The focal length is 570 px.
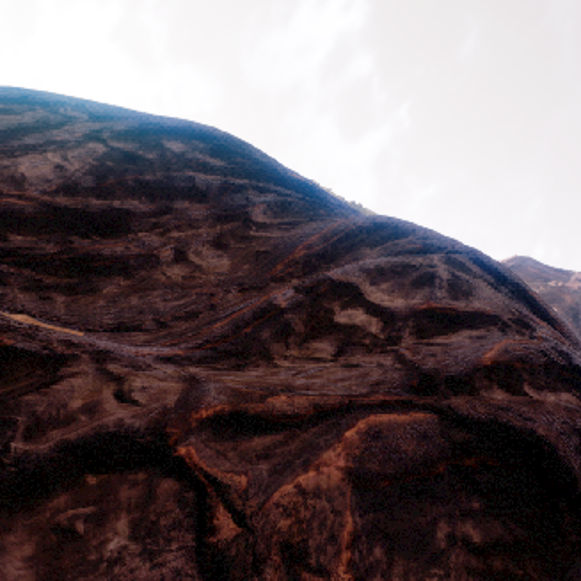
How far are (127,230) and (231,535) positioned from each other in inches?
114

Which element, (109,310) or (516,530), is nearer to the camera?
(516,530)

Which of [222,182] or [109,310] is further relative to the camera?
[222,182]

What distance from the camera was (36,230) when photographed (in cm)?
336

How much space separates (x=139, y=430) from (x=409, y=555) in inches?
23.9

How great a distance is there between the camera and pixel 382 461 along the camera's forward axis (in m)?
1.25

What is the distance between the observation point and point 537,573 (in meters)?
1.13

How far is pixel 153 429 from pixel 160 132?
446 cm

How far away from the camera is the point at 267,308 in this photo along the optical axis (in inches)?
91.4

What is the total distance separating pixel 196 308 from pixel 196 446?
159 centimetres

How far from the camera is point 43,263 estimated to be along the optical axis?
9.97ft

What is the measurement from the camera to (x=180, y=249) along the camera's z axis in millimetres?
3513

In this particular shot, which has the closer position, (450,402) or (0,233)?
(450,402)

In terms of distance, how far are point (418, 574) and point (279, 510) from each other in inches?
11.3

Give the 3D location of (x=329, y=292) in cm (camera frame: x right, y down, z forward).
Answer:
(15, 2, 238)

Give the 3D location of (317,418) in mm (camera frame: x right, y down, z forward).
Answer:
(61, 309, 1342)

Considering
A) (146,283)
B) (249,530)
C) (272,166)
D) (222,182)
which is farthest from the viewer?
(272,166)

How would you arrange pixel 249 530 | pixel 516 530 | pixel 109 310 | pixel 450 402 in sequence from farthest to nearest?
pixel 109 310 > pixel 450 402 > pixel 516 530 > pixel 249 530

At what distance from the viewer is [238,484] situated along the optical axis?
1.12 metres

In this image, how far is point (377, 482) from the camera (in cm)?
120

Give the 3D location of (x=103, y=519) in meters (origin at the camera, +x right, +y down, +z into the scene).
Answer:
(-0.35, 0.43, 1.01)

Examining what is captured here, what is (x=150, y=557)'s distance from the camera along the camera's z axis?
38.2 inches

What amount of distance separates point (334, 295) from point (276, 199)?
7.23 ft
